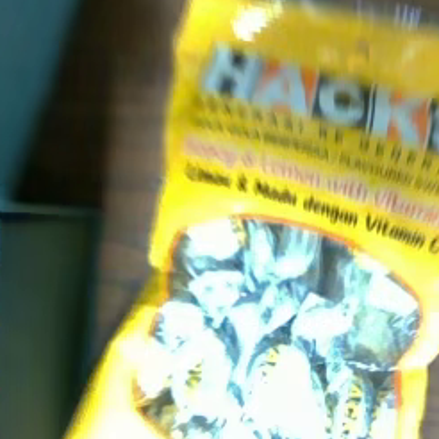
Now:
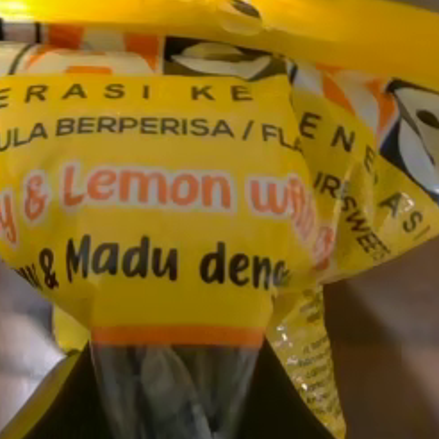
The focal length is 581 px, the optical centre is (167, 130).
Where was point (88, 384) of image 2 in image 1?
on the gripper
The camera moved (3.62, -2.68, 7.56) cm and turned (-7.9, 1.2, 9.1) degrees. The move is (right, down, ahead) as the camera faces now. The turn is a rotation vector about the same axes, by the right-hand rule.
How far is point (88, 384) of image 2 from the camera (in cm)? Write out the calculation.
Same point in image 1: it moves with the camera, so can't triangulate
Depth by eye: about 6.8 cm
